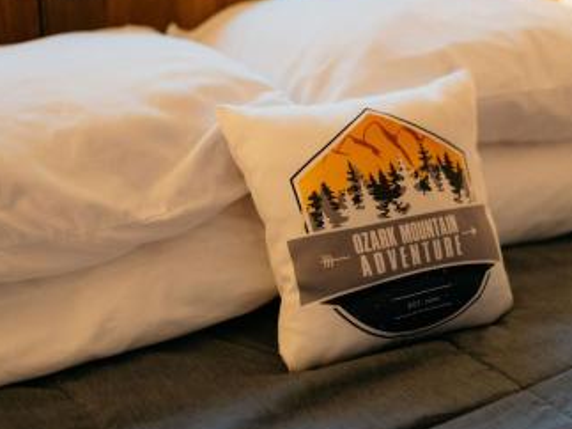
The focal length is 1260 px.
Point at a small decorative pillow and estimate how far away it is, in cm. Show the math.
Pixel: (371, 218)
Opposite edges: (321, 105), (420, 335)
Span in pixels = √((420 − 321)² + (335 − 105)²) = 250 px
Physical span ≈ 25.0 cm
Depth = focal length × physical span / span in pixels = 1260 × 25.0 / 250 = 126.0 cm
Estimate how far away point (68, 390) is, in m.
1.187
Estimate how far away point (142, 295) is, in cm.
122.9
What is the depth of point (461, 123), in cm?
134.6
